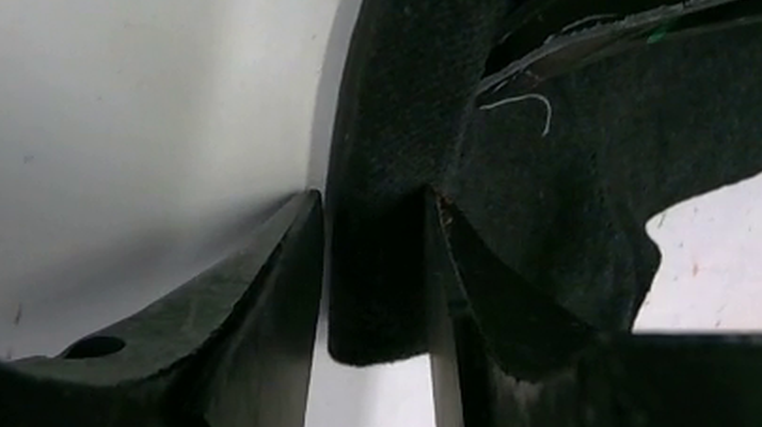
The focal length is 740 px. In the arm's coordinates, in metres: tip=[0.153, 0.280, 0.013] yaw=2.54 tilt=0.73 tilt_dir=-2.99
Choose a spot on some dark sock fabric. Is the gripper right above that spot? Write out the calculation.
Dark sock fabric: pixel (674, 119)
Spot straight below the gripper: (368, 206)
Error right in the image ≈ 0.102 m
Error up in the image ≈ -0.007 m (measured parallel to the ground, though from here the point appears above the landing spot)
Image right, in the arm's axes = (cos(yaw), sin(yaw)) = (cos(2.54), sin(2.54)) = (-0.824, 0.566)
Image up, in the arm's axes = (-sin(yaw), cos(yaw)) = (-0.566, -0.824)
Move = error right × image right + error up × image up = 0.102 × (-0.824, 0.566) + (-0.007) × (-0.566, -0.824) = (-0.080, 0.063) m
Goal = tip + move = (0.153, 0.280) + (-0.080, 0.063) = (0.073, 0.343) m
Length of the move = √((-0.080)² + 0.063²) = 0.102 m
Lined up (within 0.02 m)? 0.102 ≥ 0.02, so no
